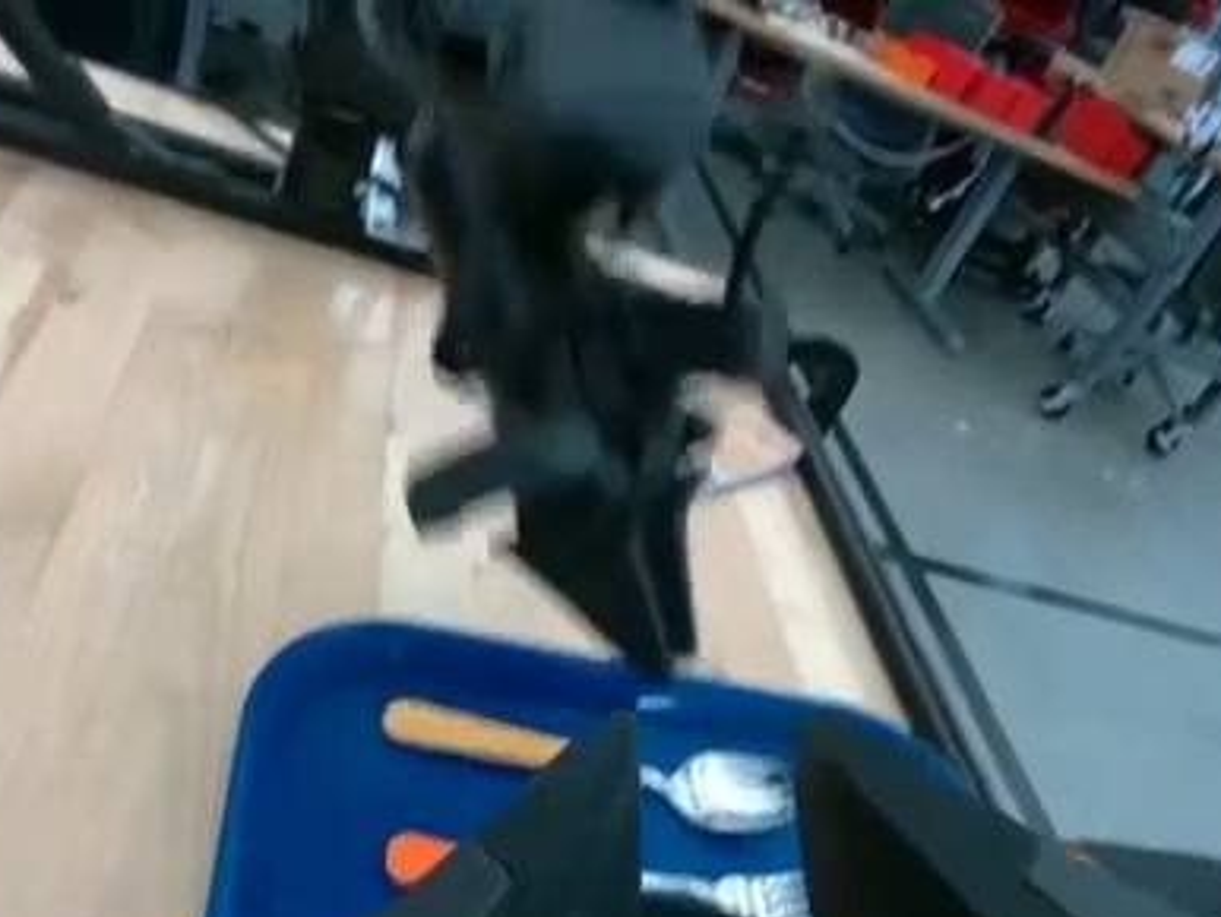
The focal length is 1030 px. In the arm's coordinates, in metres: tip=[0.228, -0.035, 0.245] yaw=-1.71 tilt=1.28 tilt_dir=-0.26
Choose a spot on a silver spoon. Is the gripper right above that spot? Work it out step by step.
Silver spoon: pixel (725, 788)
Going straight down, the gripper lands: below the image
Offset right in the image ≈ 0.142 m
Offset up in the image ≈ 0.232 m
Image right, in the arm's axes = (cos(yaw), sin(yaw)) = (cos(-1.71), sin(-1.71)) = (-0.139, -0.990)
Image up, in the arm's axes = (-sin(yaw), cos(yaw)) = (0.990, -0.139)
Move = offset right × image right + offset up × image up = 0.142 × (-0.139, -0.990) + 0.232 × (0.990, -0.139) = (0.210, -0.173) m
New position = tip + move = (0.228, -0.035) + (0.210, -0.173) = (0.438, -0.208) m
Length of the move = √(0.210² + (-0.173)²) = 0.272 m
Lined up (within 0.02 m)? 0.272 ≥ 0.02, so no
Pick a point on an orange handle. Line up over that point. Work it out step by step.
Orange handle: pixel (425, 725)
Going straight down, the gripper lands: below the image
Offset right in the image ≈ 0.003 m
Offset up in the image ≈ 0.225 m
Image right, in the arm's axes = (cos(yaw), sin(yaw)) = (cos(-1.71), sin(-1.71)) = (-0.139, -0.990)
Image up, in the arm's axes = (-sin(yaw), cos(yaw)) = (0.990, -0.139)
Move = offset right × image right + offset up × image up = 0.003 × (-0.139, -0.990) + 0.225 × (0.990, -0.139) = (0.222, -0.034) m
New position = tip + move = (0.228, -0.035) + (0.222, -0.034) = (0.450, -0.069) m
Length of the move = √(0.222² + (-0.034)²) = 0.225 m
Lined up already (within 0.02 m)? 0.225 ≥ 0.02, so no
